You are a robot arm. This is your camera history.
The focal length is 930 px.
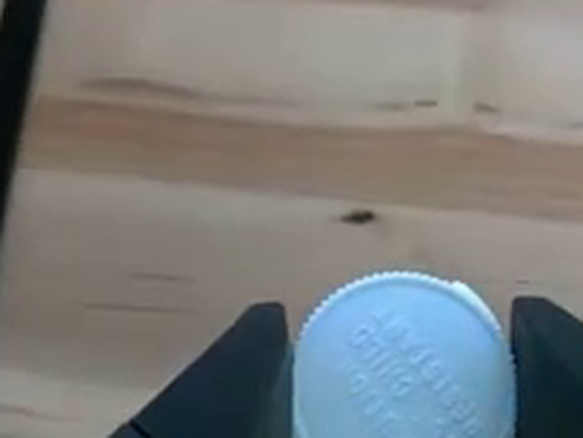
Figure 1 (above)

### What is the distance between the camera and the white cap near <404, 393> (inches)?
About 4.1 inches from the camera.

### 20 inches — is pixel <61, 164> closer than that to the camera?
Yes

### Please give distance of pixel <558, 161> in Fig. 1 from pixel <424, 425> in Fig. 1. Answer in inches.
It's about 4.2 inches.

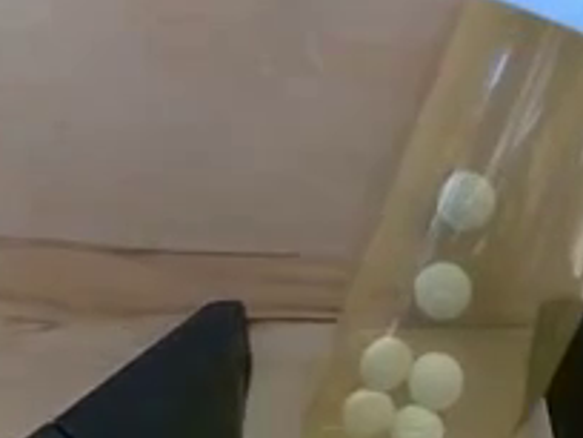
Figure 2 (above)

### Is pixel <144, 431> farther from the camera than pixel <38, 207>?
No

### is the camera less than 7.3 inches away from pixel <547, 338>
Yes

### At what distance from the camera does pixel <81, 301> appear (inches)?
Approximately 4.3 inches.

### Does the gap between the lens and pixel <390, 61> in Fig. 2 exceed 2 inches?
Yes

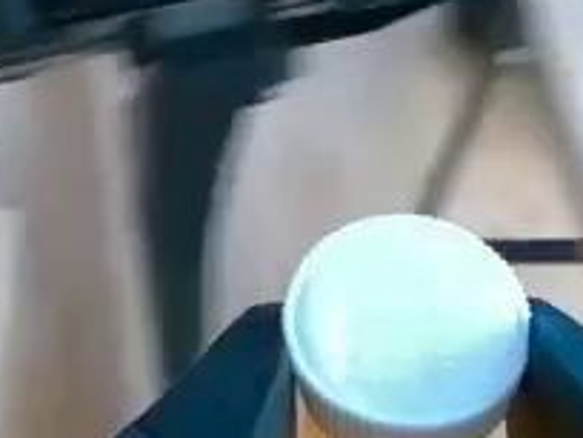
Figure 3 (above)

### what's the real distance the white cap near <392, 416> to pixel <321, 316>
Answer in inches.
approx 0.5 inches

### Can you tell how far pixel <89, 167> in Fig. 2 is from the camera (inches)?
Close to 4.1 inches.

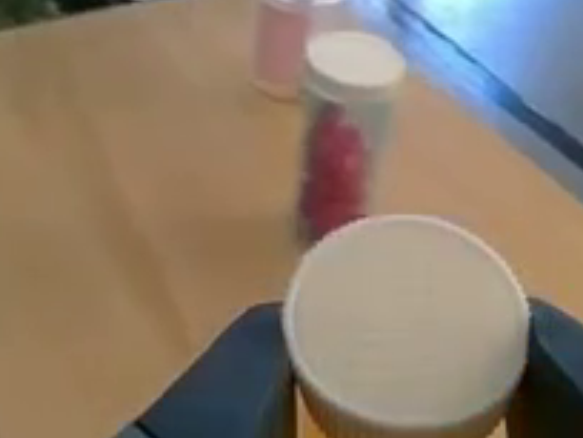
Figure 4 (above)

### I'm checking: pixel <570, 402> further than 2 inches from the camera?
Yes

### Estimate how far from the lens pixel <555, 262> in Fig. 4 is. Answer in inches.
Estimated at 11.2 inches.

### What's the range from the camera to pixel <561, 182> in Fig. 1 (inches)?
Pixel <561, 182> in Fig. 1 sits about 7.6 inches away.

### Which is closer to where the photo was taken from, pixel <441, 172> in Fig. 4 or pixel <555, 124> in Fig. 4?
Pixel <441, 172> in Fig. 4.

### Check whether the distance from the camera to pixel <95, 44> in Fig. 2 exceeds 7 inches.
No

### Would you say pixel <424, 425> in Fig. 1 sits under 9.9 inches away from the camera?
Yes

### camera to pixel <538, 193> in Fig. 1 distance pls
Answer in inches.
Somewhere near 7.6 inches.

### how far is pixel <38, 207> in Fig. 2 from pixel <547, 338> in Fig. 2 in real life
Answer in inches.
2.4 inches or so.

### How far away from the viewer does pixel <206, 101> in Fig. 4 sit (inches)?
I'd estimate 12.9 inches.

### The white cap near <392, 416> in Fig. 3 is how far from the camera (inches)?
Looks like 3.6 inches.

